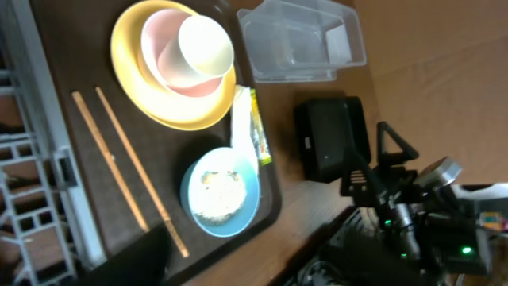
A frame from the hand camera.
### Which way — left or right — should the gripper slide to avoid the white cup @ 205,44?
right

### Do the gripper's fingertips sit within 410 mm of the pale pink bowl @ 159,32, measured in a straight line? Answer yes or no.
Yes.

### Is it true that advancing the gripper 450 mm would make its fingertips undershoot the white cup @ 205,44? Answer yes or no.
No.

